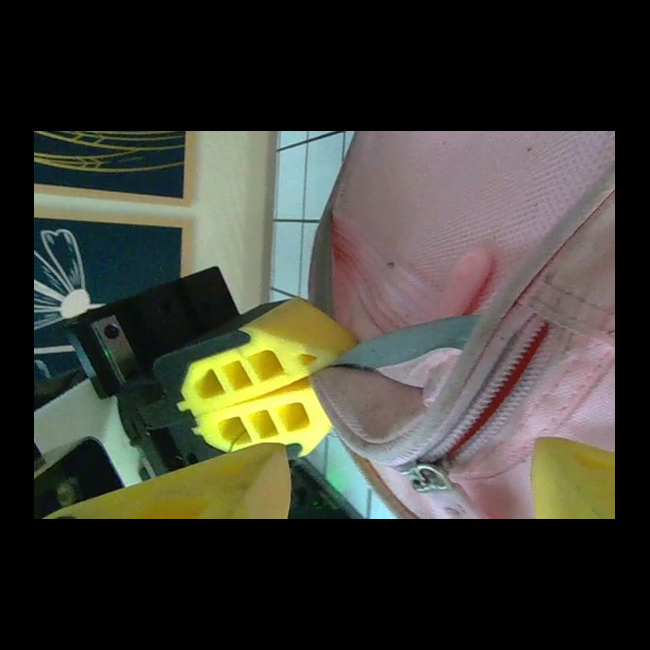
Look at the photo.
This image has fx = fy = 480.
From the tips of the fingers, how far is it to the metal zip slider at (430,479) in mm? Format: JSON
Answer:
{"estimate_mm": 43}
